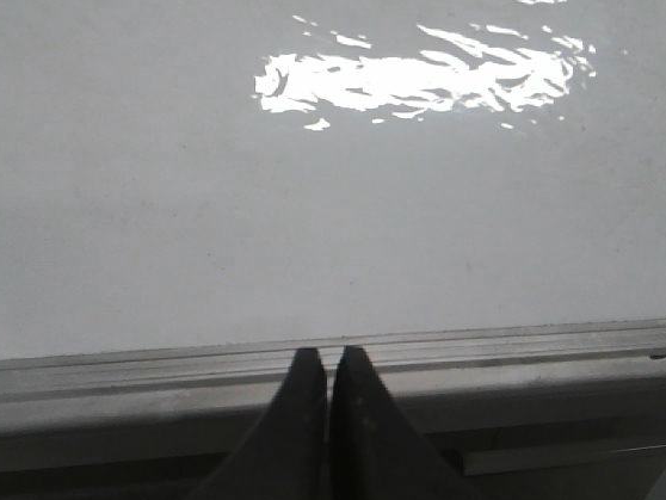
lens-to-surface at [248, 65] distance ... 0.211 m
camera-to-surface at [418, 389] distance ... 0.192 m
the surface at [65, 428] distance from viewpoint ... 0.185 m
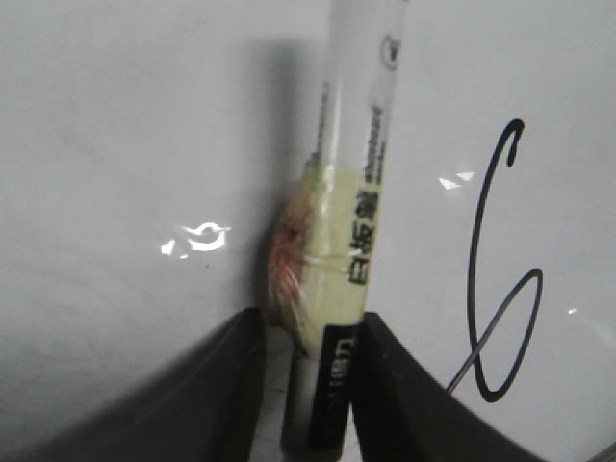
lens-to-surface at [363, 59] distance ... 0.086 m
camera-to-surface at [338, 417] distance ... 0.094 m
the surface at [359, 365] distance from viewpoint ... 0.100 m
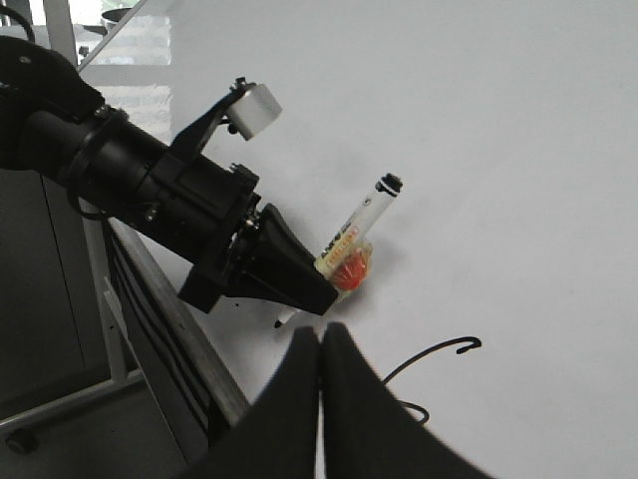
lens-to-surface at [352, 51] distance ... 0.476 m
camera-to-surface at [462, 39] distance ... 0.409 m
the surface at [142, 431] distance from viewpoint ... 1.246 m
